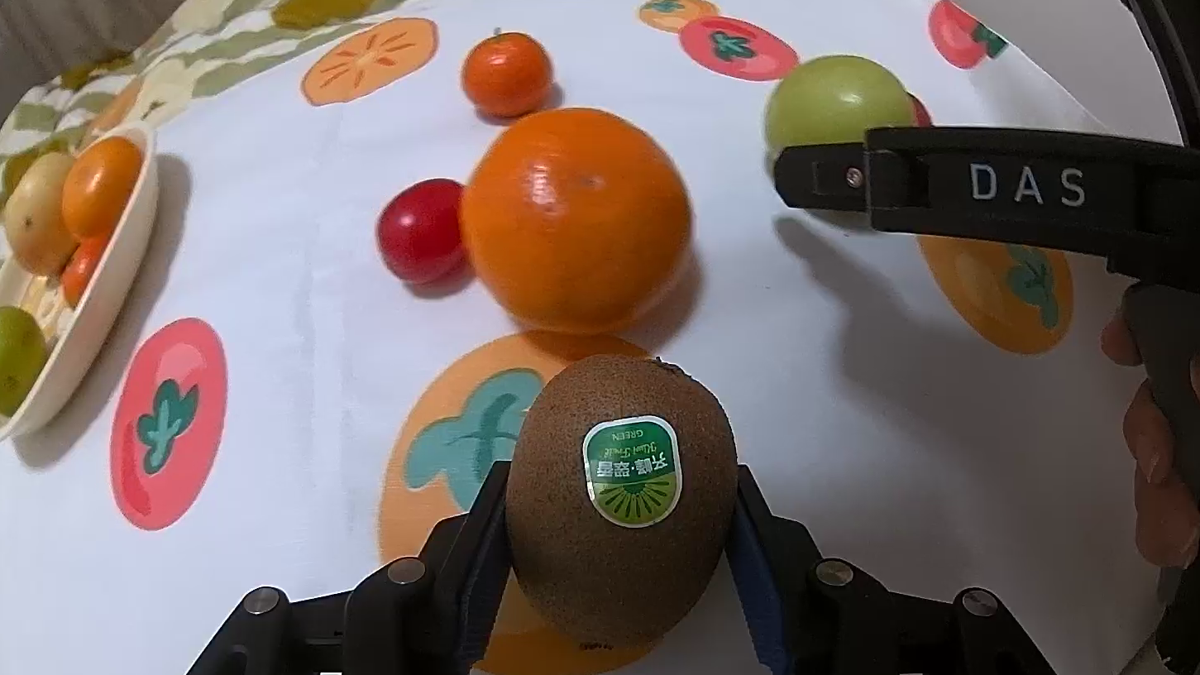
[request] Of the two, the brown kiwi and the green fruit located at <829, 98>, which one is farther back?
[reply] the green fruit
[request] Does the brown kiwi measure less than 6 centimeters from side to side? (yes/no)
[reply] yes
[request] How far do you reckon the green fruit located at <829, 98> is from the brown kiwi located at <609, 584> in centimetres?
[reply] 14.8 centimeters
